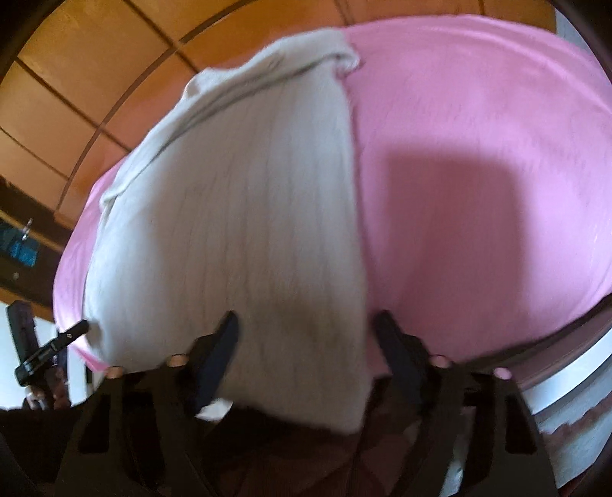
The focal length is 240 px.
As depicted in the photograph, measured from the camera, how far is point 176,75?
0.412 m

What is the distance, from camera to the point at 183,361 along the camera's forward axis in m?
0.071

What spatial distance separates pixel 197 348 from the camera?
0.081 metres

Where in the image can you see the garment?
(245, 214)

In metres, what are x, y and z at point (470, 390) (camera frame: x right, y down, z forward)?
(0.053, 0.043, 0.052)

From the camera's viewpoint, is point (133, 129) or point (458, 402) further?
point (133, 129)

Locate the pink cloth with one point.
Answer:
[478,161]

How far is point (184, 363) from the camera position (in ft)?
0.231

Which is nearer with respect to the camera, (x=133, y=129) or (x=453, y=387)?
(x=453, y=387)

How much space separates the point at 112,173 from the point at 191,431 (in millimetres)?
912

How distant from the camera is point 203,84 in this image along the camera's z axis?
303 millimetres

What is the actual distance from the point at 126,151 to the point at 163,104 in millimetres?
255

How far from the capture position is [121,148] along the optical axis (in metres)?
0.576

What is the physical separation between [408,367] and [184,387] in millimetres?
77

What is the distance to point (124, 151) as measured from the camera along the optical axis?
592mm

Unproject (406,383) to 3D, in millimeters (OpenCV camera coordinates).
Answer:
(36, 45, 69)

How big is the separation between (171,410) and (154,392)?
12 mm

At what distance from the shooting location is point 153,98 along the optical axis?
0.454 metres
